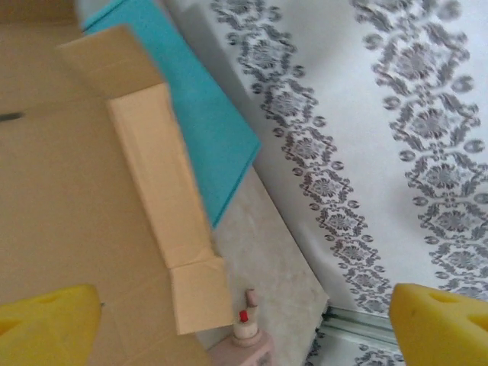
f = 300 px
Input: For avoiding the box near (101, 198), which lateral direction is correct for the gripper? Return JSON.
Output: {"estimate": "right"}
Input: Does a forward translation of 80 mm carry the gripper's fingertips past the point level with the box near (101, 198)? Return JSON.
Output: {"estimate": false}
